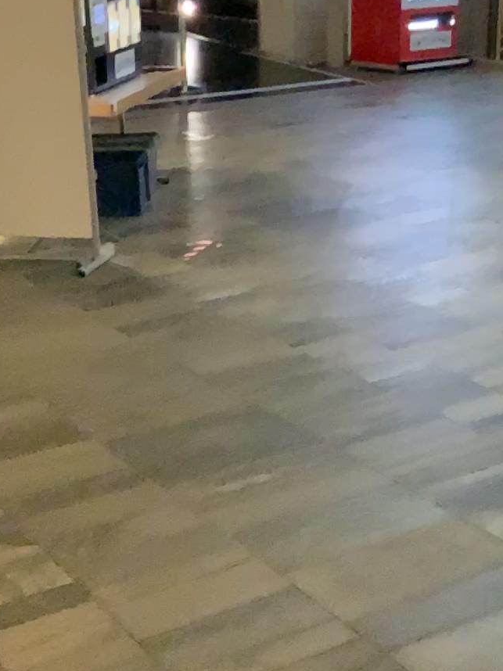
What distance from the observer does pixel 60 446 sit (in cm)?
406

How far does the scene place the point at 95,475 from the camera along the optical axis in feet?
12.6

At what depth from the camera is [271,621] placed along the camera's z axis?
2995 millimetres

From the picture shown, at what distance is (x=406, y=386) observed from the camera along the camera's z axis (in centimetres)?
444

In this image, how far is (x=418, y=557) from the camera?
3275mm

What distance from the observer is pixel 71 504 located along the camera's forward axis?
364 centimetres
